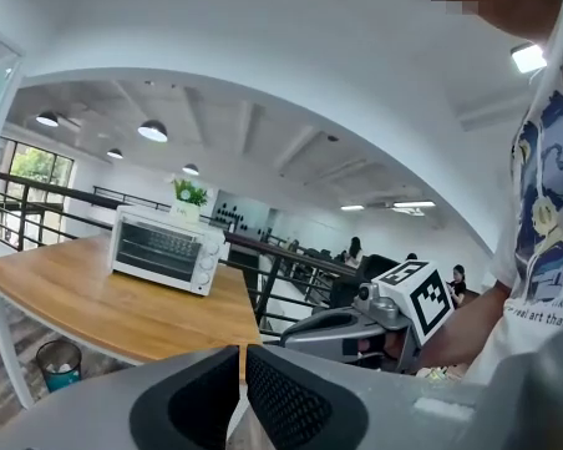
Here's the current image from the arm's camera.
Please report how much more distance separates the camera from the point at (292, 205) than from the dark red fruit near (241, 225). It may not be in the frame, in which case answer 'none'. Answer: none
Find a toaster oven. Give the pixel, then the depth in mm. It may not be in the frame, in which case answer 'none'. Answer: (167, 252), 634 mm
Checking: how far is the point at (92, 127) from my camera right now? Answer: Its depth is about 3367 mm.
